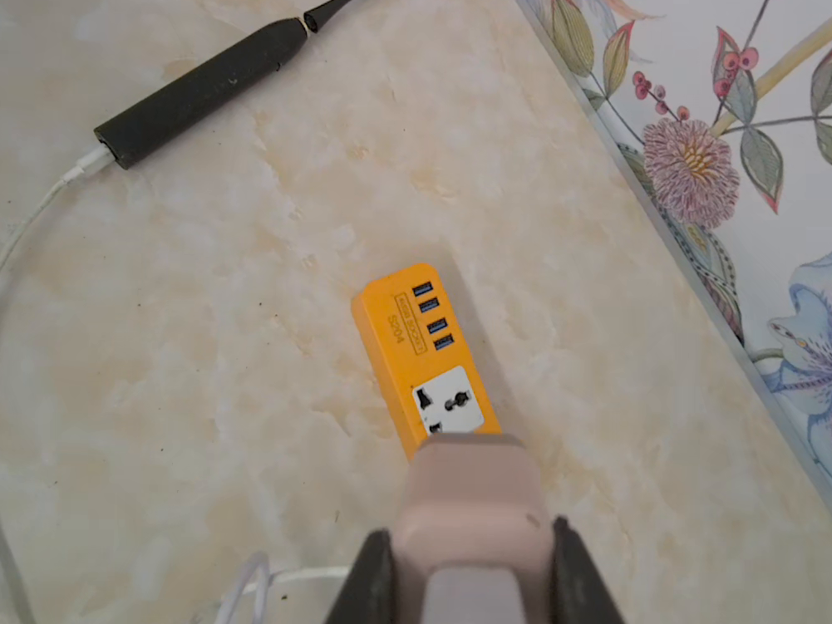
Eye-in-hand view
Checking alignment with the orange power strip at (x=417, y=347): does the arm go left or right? left
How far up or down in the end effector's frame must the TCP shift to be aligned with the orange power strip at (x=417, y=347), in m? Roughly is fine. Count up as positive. -0.10
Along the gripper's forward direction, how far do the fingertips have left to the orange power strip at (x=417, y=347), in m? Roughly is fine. 0.20
